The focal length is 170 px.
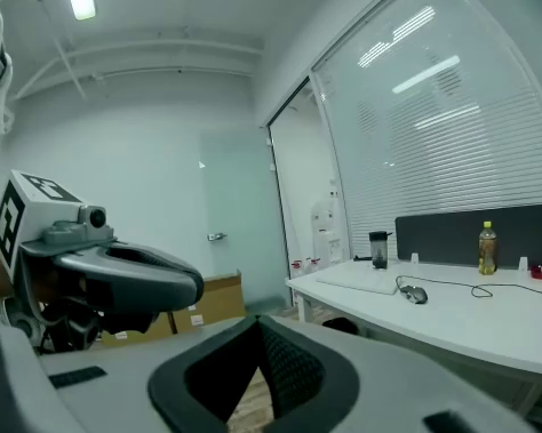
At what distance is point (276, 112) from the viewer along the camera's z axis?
1.941 meters

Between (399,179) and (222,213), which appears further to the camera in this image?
(222,213)

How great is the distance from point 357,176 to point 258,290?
5.232 feet

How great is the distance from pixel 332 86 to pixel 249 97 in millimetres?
1543

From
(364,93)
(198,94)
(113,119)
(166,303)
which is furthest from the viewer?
(198,94)

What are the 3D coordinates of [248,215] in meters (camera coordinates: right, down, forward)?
(-0.262, -0.015, 2.013)

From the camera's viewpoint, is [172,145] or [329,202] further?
[329,202]

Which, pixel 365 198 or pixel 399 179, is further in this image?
pixel 365 198

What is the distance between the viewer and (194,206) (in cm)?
183.1

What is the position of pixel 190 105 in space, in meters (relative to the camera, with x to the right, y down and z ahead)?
(-1.040, -1.506, 1.963)

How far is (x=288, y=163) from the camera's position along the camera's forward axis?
2530mm

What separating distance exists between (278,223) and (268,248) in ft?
1.090

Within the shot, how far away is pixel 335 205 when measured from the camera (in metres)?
2.564

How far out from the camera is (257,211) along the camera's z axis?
2051mm

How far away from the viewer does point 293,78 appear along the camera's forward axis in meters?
1.582

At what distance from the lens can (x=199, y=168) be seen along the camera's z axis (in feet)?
6.234

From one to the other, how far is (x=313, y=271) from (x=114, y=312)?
237.4cm

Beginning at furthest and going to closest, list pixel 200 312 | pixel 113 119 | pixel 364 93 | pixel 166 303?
pixel 113 119
pixel 200 312
pixel 364 93
pixel 166 303

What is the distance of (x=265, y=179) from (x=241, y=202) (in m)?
0.423

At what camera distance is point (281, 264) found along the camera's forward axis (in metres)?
2.055

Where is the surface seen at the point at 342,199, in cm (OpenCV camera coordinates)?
(53.3, -13.2, 124.9)

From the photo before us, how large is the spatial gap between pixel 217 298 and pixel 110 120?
8.381ft

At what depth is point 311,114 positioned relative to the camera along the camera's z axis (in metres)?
2.829
